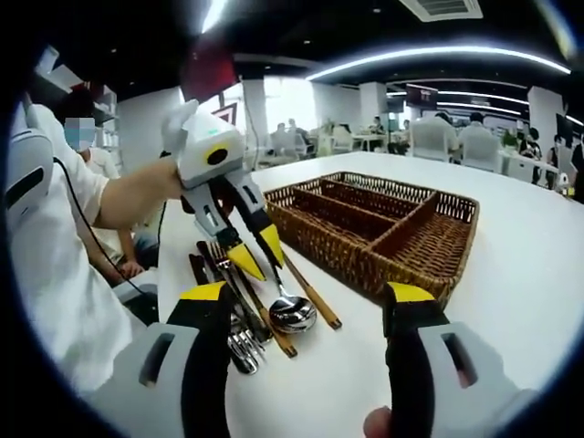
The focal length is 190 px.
What distance is the basket near 333,251 from the camera at?
=> 0.216 meters
Give the depth of pixel 444,97 relative to the camera.
=> 3.298 meters
I need the actual distance from pixel 310,67 to the forks near 241,351, not the on-screen one.
=> 4.850 meters
